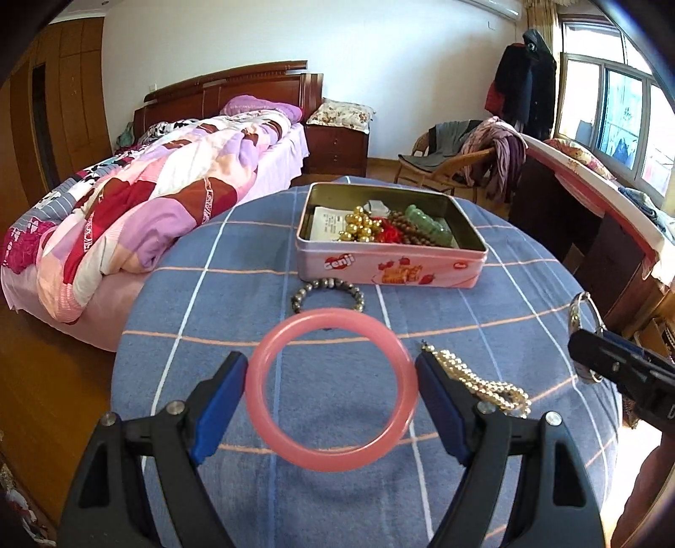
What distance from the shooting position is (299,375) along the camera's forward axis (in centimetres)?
18.2

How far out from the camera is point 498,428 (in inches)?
2.24

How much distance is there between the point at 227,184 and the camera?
0.647 meters

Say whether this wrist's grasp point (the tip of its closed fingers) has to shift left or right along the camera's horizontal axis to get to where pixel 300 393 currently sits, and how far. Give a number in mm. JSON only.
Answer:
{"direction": "left", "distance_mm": 20}

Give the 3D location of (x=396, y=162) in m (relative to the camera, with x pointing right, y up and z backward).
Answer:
(0.655, 1.215, -2.245)

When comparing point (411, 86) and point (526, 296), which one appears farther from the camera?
point (411, 86)

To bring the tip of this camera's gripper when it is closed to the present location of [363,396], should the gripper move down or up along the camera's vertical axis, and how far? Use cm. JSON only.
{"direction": "down", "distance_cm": 4.3}

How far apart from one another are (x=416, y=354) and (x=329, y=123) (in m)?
2.064

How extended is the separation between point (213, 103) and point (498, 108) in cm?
249.6

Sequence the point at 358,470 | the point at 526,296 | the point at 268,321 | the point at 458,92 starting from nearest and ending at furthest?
the point at 358,470, the point at 268,321, the point at 526,296, the point at 458,92

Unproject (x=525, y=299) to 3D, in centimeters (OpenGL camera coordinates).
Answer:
(23.3, -1.5, -24.1)

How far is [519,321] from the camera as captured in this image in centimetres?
21.8

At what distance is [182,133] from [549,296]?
161.7 centimetres

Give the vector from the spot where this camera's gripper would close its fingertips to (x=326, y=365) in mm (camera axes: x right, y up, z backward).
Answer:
(-2, -25, -59)

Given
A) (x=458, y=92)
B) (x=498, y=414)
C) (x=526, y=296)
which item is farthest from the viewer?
(x=458, y=92)

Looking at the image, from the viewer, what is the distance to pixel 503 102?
1.350 m

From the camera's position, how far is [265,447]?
0.455ft

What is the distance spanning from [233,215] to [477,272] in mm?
313

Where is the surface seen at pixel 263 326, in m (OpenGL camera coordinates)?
(-0.056, -0.034, -0.215)

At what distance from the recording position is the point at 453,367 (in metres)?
0.173

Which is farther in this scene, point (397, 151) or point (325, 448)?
point (397, 151)

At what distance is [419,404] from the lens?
164mm

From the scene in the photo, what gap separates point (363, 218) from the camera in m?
0.284

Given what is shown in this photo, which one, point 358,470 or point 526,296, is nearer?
point 358,470

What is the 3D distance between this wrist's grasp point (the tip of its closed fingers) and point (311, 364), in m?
0.066

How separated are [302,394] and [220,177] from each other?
26.79 inches

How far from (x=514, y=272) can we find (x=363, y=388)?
25.5 centimetres
